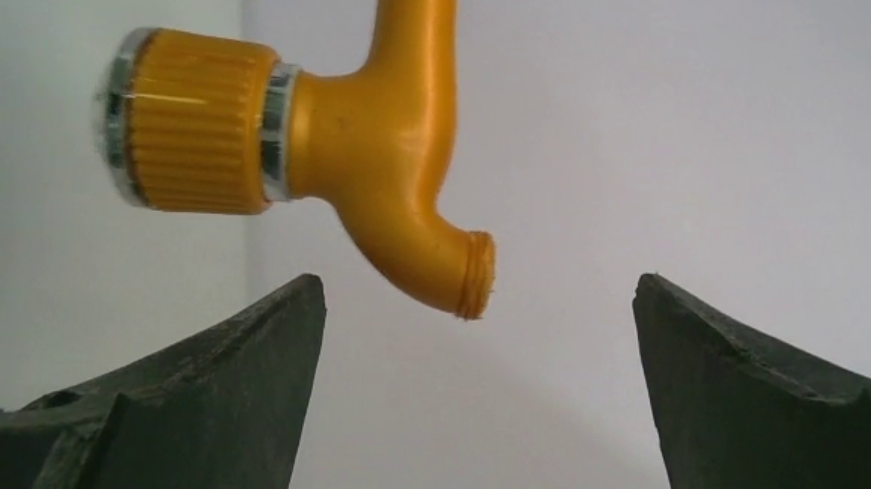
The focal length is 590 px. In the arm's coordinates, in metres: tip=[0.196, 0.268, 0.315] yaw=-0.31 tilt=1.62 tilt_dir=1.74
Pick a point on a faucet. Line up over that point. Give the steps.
Faucet: at (394, 142)
Spot straight below the gripper: left of the image
Gap right in the image: about -0.043 m (measured parallel to the ground, though from here the point appears right of the landing spot)
Gap up in the image: about -0.015 m
Image right, in the arm's axes = (cos(yaw), sin(yaw)) = (cos(-0.31), sin(-0.31)) = (0.952, -0.305)
Image up, in the arm's axes = (-sin(yaw), cos(yaw)) = (0.305, 0.952)
Move = gap right * image right + gap up * image up = -0.043 * (0.952, -0.305) + (-0.015) * (0.305, 0.952) = (-0.046, -0.001) m
Target = tip + move = (0.196, 0.268) + (-0.046, -0.001) = (0.150, 0.267) m
Distance to move = sqrt((-0.046)^2 + (-0.001)^2) = 0.046 m
Lined up to begin with (within 0.02 m)? 0.046 >= 0.02, so no
